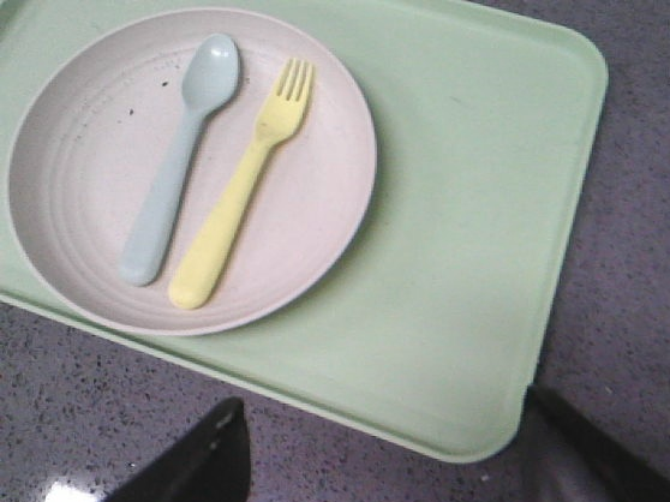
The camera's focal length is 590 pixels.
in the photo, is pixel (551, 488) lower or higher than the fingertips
Lower

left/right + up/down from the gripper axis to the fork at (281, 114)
Left: 0.063 m; up: 0.037 m

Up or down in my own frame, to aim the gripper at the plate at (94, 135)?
Up

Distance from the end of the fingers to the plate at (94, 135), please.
0.307 m

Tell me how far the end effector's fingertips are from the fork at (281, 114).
0.269 m

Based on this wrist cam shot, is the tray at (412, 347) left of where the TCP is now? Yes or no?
No

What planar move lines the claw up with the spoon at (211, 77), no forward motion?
Left: 0.105 m; up: 0.057 m

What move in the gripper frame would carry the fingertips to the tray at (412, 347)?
Right: 0.012 m; down: 0.073 m; forward: 0.178 m

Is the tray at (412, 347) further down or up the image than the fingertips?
Up

